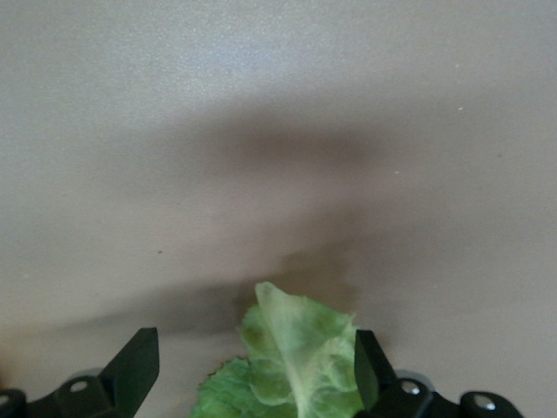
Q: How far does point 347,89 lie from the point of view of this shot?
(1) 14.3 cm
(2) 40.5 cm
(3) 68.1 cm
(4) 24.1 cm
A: 1
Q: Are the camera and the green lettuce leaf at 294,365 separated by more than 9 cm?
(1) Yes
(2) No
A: 1
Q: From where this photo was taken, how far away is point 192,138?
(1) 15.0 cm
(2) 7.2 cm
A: 1
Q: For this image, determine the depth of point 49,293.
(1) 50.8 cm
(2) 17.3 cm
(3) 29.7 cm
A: 2
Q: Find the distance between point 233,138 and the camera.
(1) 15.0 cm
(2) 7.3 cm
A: 1
